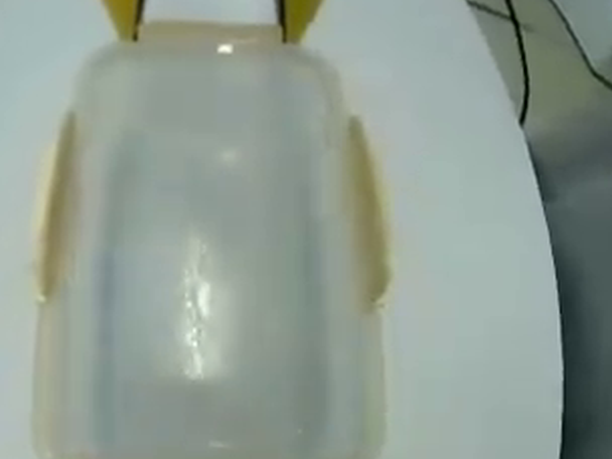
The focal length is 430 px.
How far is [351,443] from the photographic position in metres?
0.189

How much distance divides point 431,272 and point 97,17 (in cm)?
29.3

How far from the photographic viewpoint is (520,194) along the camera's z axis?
275 millimetres

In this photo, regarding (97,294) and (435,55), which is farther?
(435,55)

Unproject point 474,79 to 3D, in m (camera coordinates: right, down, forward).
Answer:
(0.141, -0.124, 0.312)

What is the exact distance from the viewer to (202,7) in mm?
287

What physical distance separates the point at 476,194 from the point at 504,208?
0.078 feet

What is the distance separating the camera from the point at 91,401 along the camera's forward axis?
0.543 ft

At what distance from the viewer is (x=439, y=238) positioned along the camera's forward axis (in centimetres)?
24.4

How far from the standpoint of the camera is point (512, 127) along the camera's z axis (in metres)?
0.301

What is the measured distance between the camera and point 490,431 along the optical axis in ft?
0.677

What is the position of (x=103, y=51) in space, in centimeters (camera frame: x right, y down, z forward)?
(-13.1, -13.0, 25.4)

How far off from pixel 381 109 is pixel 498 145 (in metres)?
0.093

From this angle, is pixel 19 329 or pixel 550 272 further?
pixel 550 272

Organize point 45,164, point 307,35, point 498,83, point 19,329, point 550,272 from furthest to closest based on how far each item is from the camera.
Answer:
point 498,83, point 307,35, point 550,272, point 45,164, point 19,329

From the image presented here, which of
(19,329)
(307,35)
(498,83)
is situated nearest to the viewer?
(19,329)

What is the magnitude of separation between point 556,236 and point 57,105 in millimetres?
357

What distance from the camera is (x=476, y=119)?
0.293 metres

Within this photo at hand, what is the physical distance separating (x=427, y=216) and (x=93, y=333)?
0.639ft

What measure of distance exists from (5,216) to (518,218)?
321mm

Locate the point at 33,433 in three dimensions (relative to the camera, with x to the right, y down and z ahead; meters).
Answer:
(-0.129, 0.097, 0.156)

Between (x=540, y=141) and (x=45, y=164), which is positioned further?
(x=540, y=141)

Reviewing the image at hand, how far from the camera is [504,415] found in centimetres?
21.2
